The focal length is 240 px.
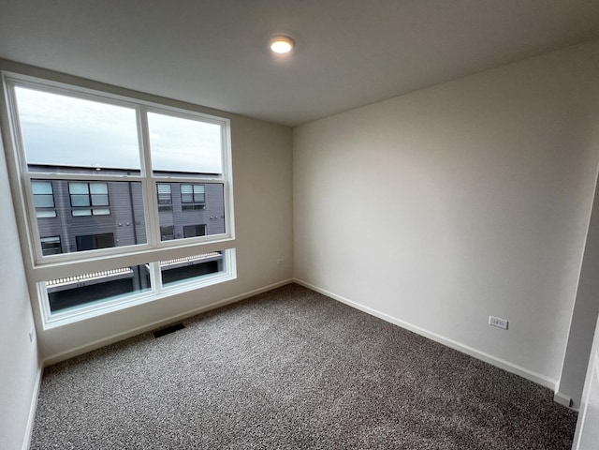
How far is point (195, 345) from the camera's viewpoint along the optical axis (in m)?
2.50

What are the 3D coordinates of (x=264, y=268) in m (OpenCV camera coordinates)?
(-0.56, 0.69, 3.85)

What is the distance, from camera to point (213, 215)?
3.34 metres

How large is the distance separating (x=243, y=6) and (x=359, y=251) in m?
2.67

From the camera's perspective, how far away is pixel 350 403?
1812 millimetres

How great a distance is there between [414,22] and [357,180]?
5.76 feet

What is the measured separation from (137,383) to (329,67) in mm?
3050

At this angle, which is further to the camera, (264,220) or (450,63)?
(264,220)

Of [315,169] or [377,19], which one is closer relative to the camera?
[377,19]

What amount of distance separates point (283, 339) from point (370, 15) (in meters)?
2.79

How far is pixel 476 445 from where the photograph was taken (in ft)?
4.95

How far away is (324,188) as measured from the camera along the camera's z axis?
11.6 ft

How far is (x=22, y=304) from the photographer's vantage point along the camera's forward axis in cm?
185

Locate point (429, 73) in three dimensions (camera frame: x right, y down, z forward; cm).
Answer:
(113, -132, 212)

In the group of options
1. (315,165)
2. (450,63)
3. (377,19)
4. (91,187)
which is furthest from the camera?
(315,165)

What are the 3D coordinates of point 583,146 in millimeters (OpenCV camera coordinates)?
(2001, -551, 1711)

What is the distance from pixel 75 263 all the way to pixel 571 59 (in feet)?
14.2

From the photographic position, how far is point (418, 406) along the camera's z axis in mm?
1788

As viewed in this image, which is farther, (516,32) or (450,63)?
(450,63)

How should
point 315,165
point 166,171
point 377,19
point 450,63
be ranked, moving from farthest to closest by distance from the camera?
point 315,165
point 166,171
point 450,63
point 377,19

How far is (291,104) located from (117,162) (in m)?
2.00

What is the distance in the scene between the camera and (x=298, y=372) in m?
2.13

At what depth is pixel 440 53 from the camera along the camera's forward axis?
1822 mm
